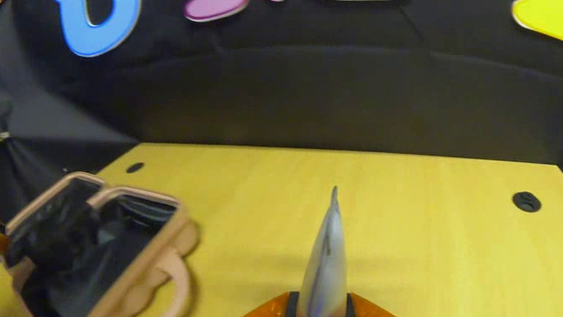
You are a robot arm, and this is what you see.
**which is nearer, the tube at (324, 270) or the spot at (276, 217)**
the tube at (324, 270)

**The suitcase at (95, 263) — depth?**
0.340 metres

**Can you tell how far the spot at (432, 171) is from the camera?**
0.426 metres

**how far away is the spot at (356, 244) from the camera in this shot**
0.320 metres

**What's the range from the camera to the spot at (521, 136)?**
0.355 metres

